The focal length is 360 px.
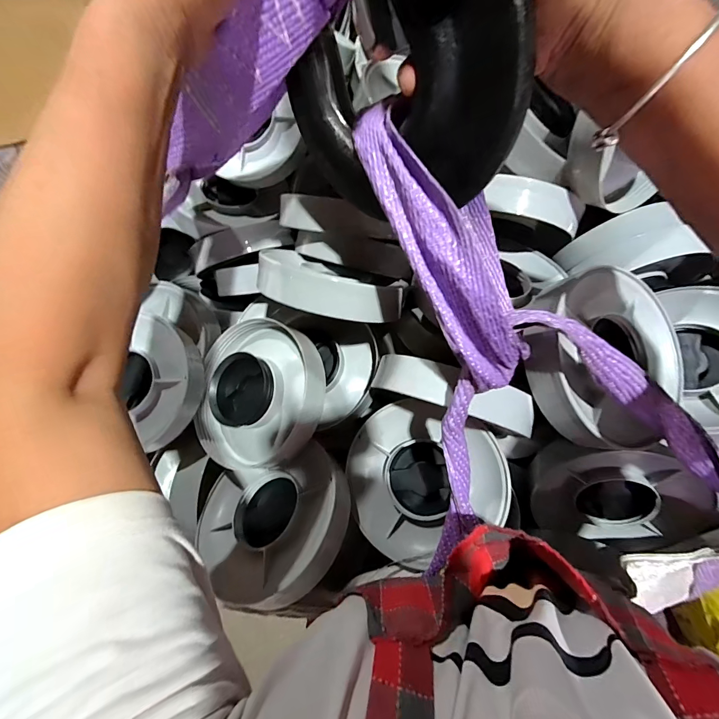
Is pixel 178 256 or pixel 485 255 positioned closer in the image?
pixel 485 255

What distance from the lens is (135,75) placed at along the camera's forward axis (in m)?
0.18

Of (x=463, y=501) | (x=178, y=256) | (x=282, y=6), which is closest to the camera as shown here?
(x=282, y=6)

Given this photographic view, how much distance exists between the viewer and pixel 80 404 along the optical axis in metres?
0.18

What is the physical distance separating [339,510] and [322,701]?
17.4cm

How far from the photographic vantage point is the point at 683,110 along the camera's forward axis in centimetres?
16.6

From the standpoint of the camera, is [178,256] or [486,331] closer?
[486,331]

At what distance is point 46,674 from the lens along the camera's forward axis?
119 millimetres

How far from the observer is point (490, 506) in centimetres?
32.8

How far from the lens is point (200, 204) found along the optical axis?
0.46m

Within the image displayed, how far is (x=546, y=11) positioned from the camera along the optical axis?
0.552 feet

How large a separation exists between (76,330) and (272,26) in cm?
21.9

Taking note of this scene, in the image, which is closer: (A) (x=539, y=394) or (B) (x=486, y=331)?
(B) (x=486, y=331)

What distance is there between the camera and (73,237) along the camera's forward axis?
17.4cm

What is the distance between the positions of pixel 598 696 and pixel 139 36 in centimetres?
38.5

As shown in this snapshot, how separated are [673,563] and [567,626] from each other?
0.644 feet

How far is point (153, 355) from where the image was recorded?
0.40m

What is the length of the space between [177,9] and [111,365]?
18.7cm

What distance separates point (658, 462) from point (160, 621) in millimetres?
413

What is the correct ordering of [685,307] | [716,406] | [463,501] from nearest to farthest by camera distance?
1. [463,501]
2. [716,406]
3. [685,307]

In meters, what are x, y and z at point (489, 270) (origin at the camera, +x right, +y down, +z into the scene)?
(0.109, -0.074, 0.300)

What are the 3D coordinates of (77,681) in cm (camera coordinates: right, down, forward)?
(-9.4, 10.8, 12.0)

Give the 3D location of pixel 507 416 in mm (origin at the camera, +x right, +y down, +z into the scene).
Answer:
(124, 48, 302)
